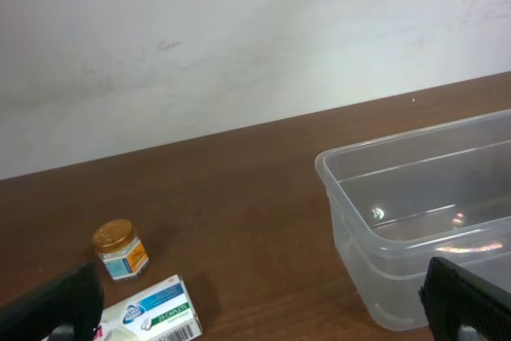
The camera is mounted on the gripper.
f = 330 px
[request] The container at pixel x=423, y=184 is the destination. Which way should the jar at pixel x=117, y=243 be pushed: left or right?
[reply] right
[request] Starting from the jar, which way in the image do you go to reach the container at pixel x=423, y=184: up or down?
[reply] up
